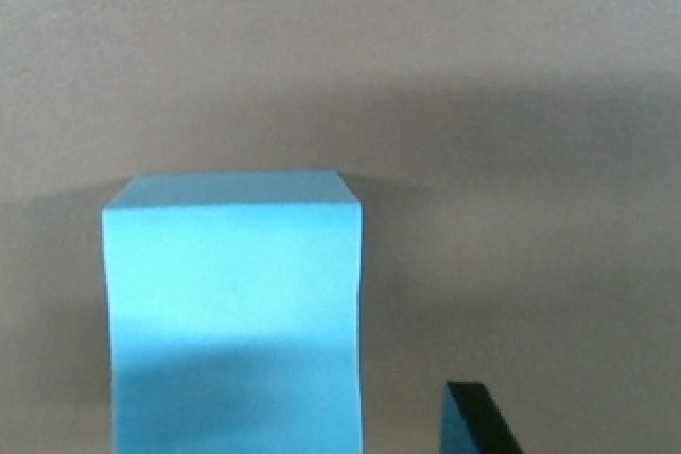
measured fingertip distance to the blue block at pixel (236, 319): 2.4 cm
